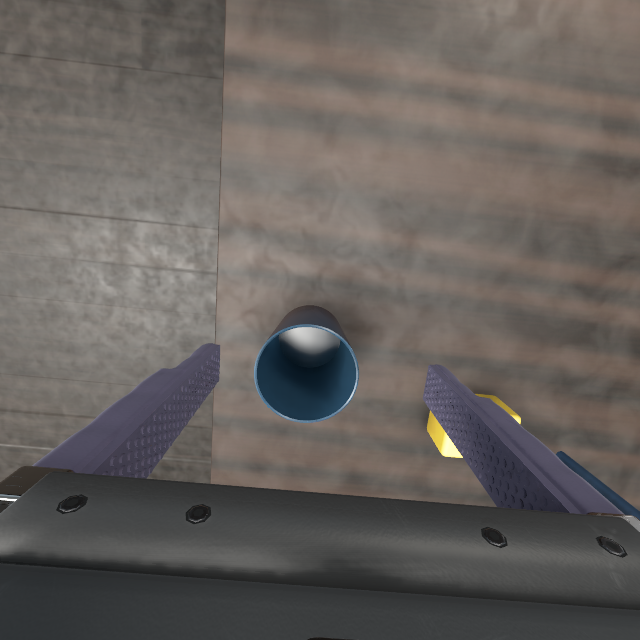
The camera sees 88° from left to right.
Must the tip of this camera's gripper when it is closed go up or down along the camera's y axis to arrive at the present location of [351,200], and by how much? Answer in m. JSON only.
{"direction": "up", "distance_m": 0.146}

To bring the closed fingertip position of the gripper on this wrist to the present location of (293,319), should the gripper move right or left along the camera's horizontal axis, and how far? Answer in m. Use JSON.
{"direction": "left", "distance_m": 0.023}

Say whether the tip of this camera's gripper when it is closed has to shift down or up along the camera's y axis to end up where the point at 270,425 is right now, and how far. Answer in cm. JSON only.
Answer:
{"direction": "down", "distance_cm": 8.4}

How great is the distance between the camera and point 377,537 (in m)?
0.063

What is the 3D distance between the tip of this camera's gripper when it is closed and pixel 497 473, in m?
0.107

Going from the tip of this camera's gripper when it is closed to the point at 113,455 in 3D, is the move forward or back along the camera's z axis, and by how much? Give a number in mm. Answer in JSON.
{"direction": "back", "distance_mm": 110}

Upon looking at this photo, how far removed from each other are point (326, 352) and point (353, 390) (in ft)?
0.321

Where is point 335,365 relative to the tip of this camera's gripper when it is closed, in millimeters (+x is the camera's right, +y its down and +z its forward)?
(13, 11, 108)

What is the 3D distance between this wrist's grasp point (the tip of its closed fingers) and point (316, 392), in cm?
8.5

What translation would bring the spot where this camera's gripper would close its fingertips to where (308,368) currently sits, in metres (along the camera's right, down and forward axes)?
(-0.014, 0.017, 0.130)

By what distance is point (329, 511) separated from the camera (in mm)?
68

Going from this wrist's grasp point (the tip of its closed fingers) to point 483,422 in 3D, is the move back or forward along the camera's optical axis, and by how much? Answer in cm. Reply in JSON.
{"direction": "back", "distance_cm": 6.9}

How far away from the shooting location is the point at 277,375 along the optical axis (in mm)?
288

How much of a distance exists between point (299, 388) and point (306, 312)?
0.068 m

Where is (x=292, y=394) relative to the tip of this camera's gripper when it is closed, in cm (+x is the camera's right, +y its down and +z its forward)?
(-2.6, 3.0, 7.2)

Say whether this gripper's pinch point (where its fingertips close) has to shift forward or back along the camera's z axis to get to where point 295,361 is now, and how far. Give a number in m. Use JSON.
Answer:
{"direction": "forward", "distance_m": 0.130}

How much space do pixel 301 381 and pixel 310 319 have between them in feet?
0.269

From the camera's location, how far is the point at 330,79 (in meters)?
0.288

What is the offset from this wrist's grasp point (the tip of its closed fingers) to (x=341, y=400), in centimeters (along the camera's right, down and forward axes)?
(1.4, 2.9, 4.5)

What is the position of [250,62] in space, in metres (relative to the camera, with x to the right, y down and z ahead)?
(-0.060, -0.223, 0.285)
